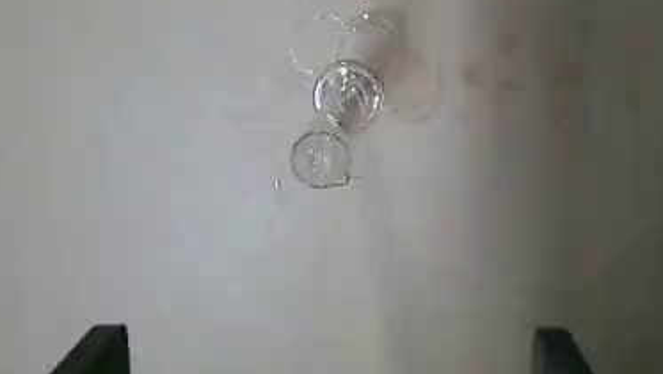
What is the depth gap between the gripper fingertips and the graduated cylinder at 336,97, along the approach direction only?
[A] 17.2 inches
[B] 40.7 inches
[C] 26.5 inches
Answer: [A]
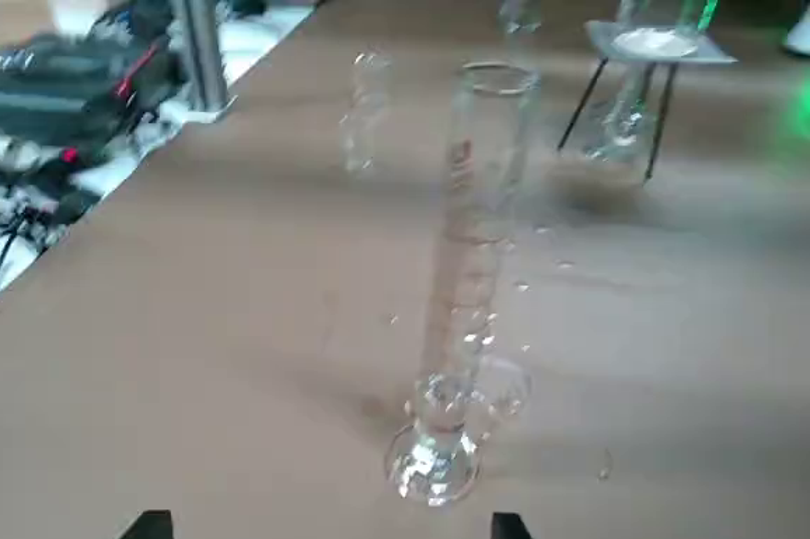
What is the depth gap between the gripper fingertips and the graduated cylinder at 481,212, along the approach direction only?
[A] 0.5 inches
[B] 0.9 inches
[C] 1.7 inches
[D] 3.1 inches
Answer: [D]
